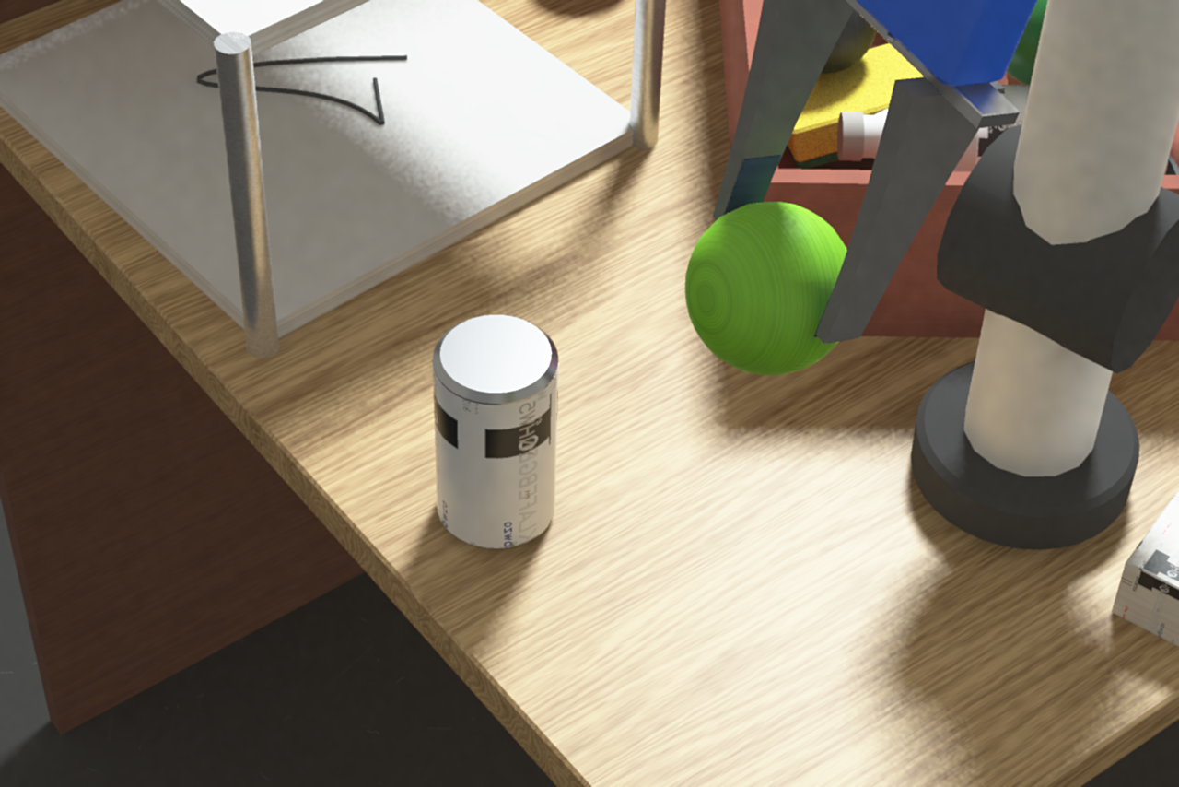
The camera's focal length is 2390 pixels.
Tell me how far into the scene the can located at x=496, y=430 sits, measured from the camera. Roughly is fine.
Approximately 4 feet.
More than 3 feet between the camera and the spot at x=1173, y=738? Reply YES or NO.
YES
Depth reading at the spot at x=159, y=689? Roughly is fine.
Estimated at 7 feet.
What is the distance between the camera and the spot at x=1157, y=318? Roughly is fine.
4 feet.
